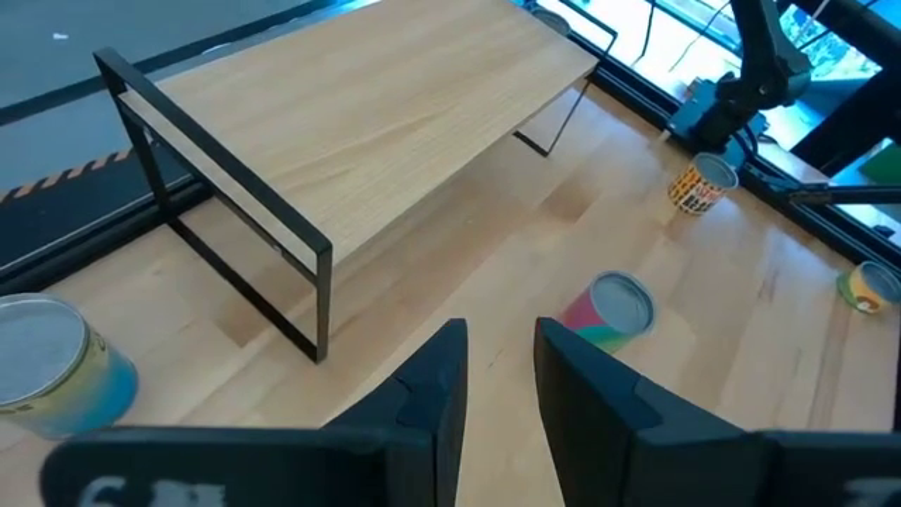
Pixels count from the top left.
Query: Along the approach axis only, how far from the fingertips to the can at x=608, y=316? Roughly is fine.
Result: 10 in.
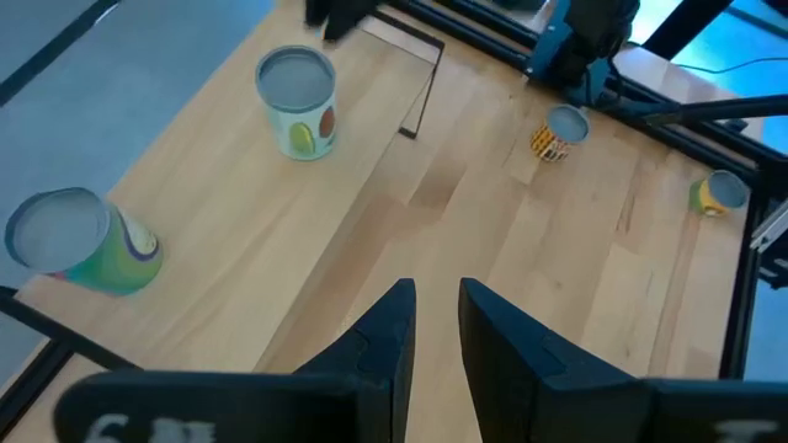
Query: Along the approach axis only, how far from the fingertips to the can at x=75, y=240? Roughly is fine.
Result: 6 in.
